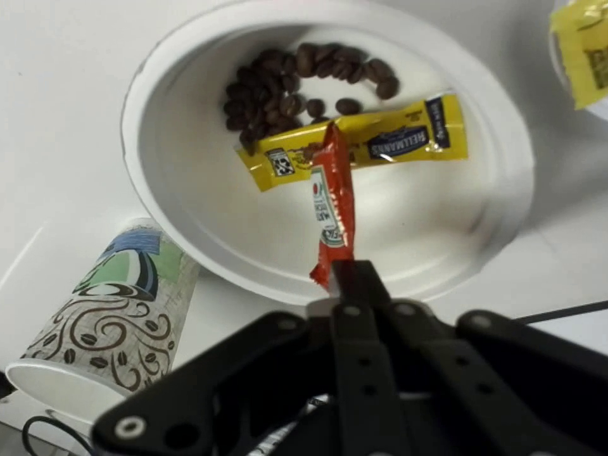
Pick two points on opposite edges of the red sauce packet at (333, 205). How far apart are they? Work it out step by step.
Real size: about 1.5 cm
Edges: (313, 205), (354, 205)
Apparent size = 354 - 313 = 41 px
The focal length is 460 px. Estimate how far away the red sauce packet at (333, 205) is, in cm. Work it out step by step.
Distance = focal length * real size / apparent size = 460 * 1.5 / 41 = 16.8 cm
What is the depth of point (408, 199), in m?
0.220
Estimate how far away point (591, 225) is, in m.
0.228
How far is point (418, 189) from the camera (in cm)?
21.5
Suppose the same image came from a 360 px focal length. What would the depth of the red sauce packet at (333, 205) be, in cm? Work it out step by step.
Distance = focal length * real size / apparent size = 360 * 1.5 / 41 = 13.2 cm
